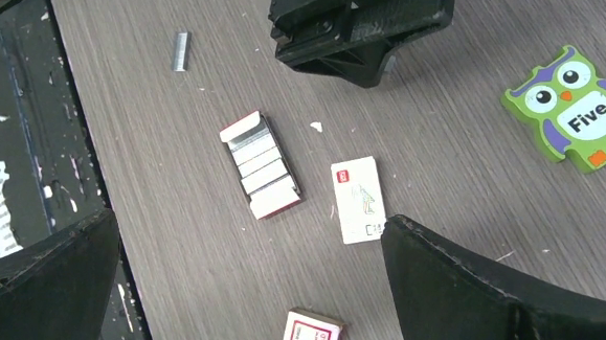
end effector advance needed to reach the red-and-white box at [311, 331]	3 cm.
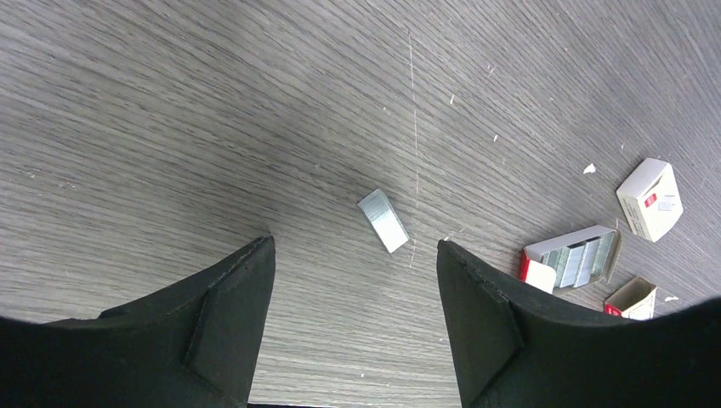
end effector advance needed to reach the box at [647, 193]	7 cm.
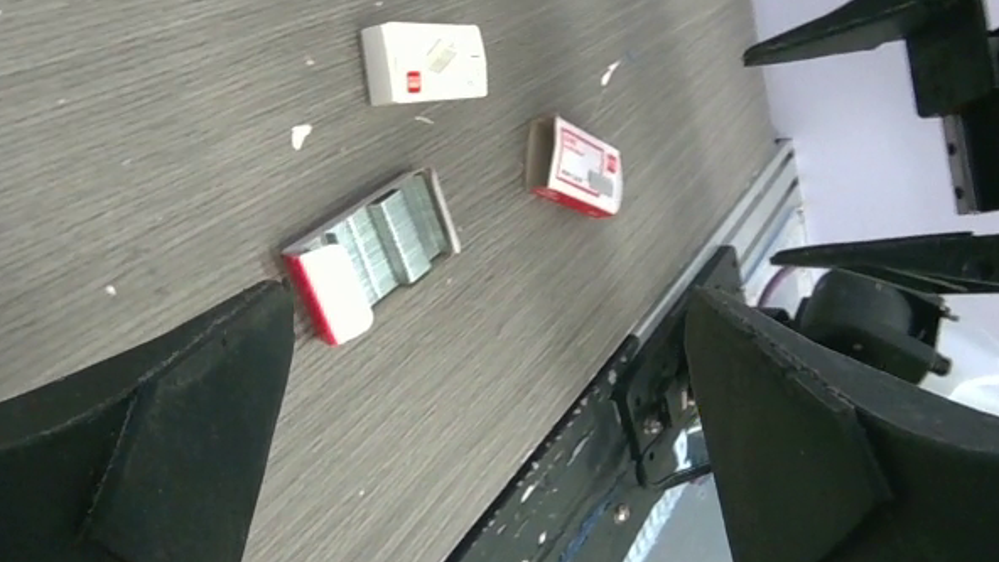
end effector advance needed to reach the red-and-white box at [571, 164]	17 cm.
